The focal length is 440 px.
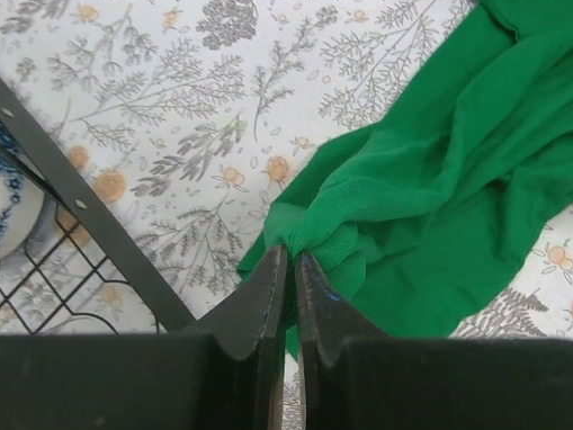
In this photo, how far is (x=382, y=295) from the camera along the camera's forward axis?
1.074ft

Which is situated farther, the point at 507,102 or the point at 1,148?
the point at 507,102

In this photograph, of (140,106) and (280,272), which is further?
(140,106)

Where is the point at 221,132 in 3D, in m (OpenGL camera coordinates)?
(-0.054, 0.068, -0.365)

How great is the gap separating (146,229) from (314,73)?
7.38 inches

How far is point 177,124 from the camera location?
0.370 m

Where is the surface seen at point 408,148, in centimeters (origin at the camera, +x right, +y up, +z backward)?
(8.6, 4.7, -30.9)

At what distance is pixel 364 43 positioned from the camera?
1.175ft

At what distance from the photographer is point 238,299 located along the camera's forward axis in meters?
0.098

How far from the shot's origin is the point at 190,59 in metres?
0.375

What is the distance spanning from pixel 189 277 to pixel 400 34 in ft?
0.856

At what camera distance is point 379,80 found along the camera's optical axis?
13.91 inches

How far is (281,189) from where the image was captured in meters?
0.353

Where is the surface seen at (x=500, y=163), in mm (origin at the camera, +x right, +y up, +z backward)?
(152, 36, -308)

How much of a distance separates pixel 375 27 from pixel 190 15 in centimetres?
15.9

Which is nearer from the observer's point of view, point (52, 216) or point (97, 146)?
point (52, 216)

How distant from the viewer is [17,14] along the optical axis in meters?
0.400

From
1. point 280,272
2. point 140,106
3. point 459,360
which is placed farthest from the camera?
point 140,106

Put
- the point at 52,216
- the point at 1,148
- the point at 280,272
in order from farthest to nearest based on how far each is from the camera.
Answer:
the point at 52,216, the point at 1,148, the point at 280,272

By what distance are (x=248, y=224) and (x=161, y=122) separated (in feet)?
0.378

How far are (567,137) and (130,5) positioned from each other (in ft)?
1.235

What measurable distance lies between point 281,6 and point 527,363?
1.271ft

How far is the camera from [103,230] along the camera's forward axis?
0.298 meters
